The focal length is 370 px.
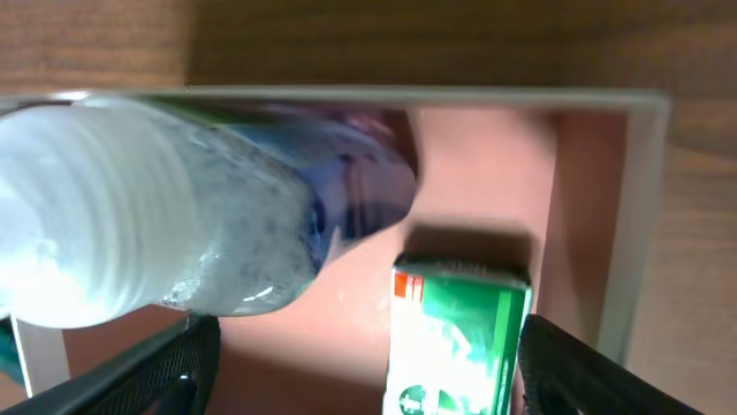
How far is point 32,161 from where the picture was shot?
0.188 feet

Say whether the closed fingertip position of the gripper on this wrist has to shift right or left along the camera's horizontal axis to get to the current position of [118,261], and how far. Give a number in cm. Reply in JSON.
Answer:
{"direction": "left", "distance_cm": 4.0}

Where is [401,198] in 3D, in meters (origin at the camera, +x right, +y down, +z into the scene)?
(0.015, -0.003, 0.156)

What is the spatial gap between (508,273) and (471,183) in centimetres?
4.1

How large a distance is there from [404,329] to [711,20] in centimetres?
15.8

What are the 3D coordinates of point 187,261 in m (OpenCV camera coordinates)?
(-0.033, 0.010, 0.069)

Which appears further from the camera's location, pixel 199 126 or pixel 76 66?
pixel 76 66

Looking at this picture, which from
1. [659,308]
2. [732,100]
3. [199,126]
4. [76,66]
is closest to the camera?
[199,126]

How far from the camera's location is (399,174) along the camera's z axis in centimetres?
15.2

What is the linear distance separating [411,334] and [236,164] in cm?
11.1

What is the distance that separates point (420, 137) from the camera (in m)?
0.17

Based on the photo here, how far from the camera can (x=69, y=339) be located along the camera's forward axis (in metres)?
0.14

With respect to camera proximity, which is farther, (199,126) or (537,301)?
(537,301)

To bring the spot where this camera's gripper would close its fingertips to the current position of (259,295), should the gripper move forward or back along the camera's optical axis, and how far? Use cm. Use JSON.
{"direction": "back", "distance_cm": 1.7}

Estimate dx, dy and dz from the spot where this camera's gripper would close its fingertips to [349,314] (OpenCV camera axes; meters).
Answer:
(-0.008, 0.022, 0.102)

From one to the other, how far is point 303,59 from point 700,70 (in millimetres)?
157

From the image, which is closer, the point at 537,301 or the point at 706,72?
the point at 706,72

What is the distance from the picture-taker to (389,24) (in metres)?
0.16

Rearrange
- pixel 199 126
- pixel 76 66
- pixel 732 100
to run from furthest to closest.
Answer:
pixel 76 66
pixel 732 100
pixel 199 126

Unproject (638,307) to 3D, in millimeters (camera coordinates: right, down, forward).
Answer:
(115, 43, 156)

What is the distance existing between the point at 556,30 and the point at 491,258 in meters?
0.10

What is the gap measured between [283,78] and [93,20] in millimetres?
124

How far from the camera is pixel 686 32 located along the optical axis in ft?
0.43

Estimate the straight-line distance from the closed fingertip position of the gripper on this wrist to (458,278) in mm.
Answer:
65

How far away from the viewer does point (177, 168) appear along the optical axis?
0.07 m

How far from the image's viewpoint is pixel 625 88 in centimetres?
14.0

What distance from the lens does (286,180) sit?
0.266 feet
